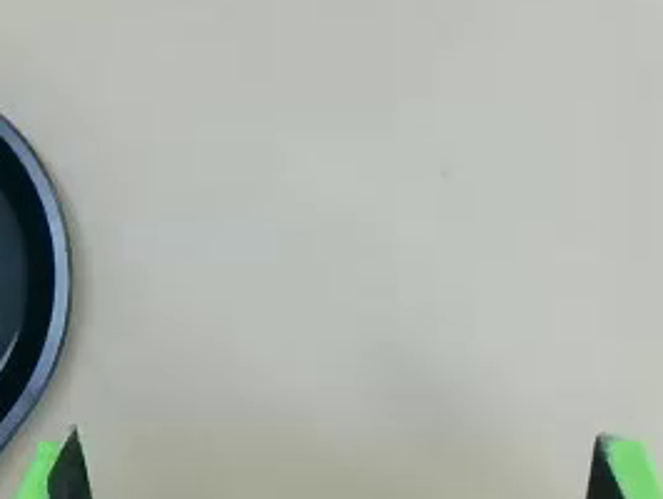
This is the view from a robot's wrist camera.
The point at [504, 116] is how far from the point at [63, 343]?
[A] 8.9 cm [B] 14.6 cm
B
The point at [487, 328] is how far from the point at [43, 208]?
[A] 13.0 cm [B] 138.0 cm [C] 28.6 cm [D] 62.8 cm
A
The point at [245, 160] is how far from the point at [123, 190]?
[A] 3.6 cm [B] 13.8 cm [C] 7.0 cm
A
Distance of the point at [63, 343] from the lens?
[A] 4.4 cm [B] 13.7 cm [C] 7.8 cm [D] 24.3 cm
D
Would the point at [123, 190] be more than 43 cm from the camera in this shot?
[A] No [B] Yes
A
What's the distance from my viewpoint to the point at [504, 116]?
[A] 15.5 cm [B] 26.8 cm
B
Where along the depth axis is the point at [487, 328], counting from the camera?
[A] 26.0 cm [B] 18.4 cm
A
